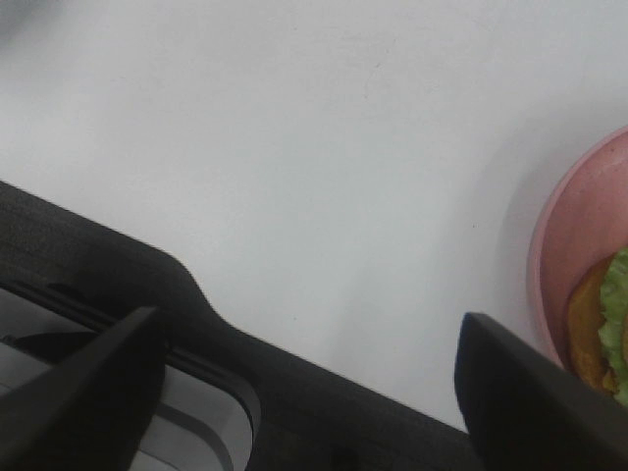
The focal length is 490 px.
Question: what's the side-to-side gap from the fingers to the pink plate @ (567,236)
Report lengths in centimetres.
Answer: 14.4 centimeters right

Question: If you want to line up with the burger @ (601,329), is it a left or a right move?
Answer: right

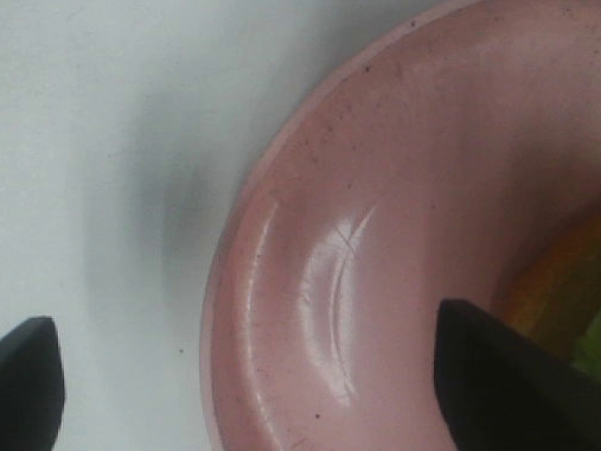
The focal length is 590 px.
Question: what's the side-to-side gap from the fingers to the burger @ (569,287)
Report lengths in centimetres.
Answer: 9.3 centimeters right

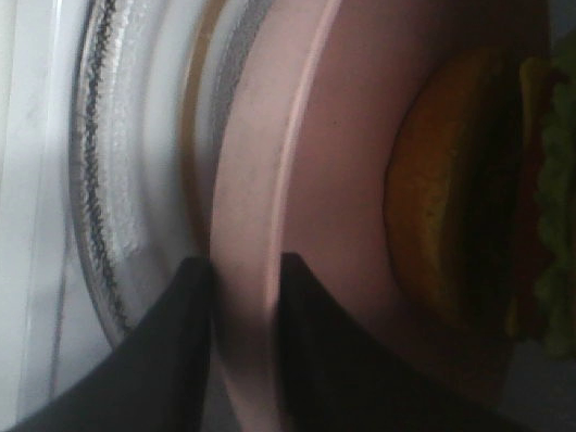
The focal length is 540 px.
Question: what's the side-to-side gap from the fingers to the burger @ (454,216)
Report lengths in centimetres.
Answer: 6.3 centimeters right

